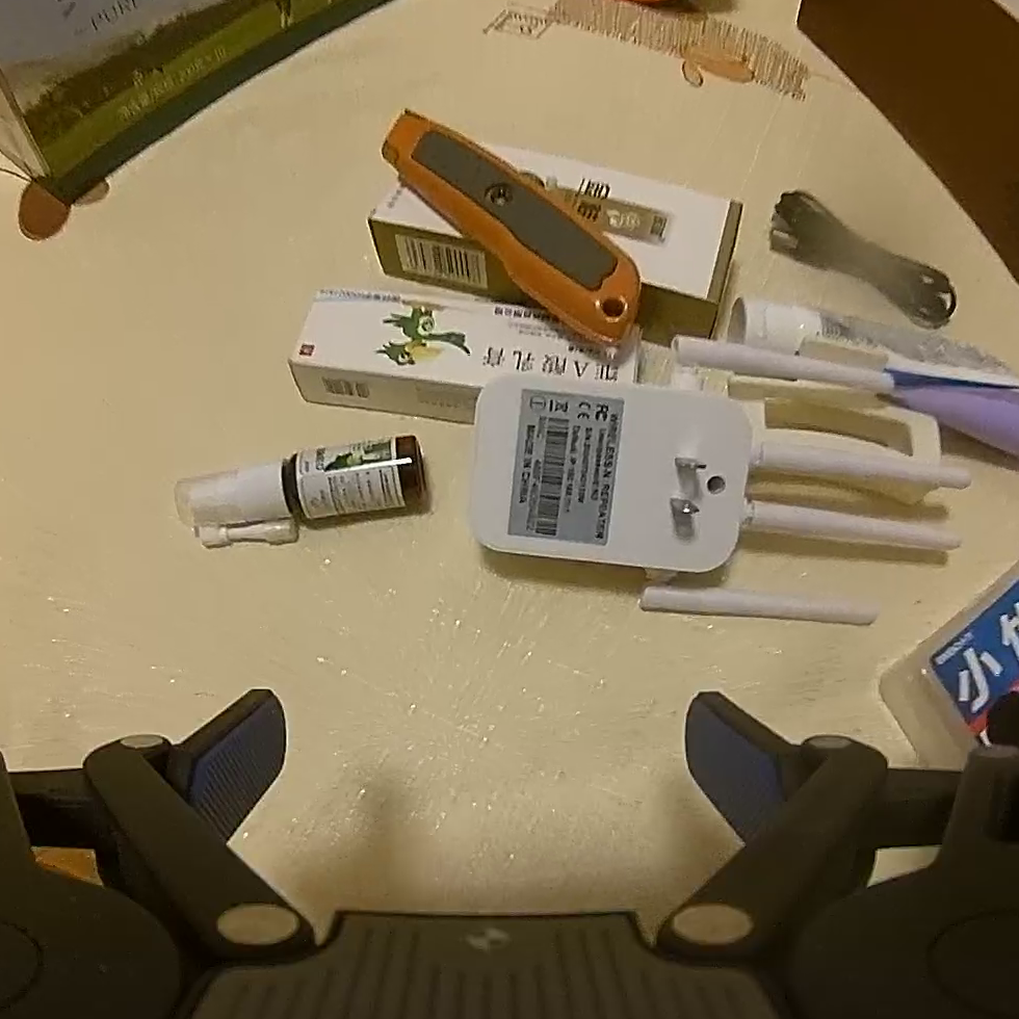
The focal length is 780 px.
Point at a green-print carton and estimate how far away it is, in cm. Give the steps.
Position in the image: (407, 353)
Edge pixels: (297, 341), (626, 380)
Size in the image = √((626 - 297)² + (380 - 341)²) = 331 px
Physical size ≈ 12.3 cm
Depth = focal length · physical size / size in the image = 780 · 12.3 / 331 = 29.0 cm
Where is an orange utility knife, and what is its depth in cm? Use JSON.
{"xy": [512, 230], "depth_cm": 26.8}
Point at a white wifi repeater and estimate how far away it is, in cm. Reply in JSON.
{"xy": [598, 476], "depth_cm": 23.8}
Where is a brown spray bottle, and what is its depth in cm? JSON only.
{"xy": [342, 480], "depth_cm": 26.3}
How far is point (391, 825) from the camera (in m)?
0.23
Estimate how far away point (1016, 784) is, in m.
0.08
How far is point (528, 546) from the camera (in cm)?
24.3
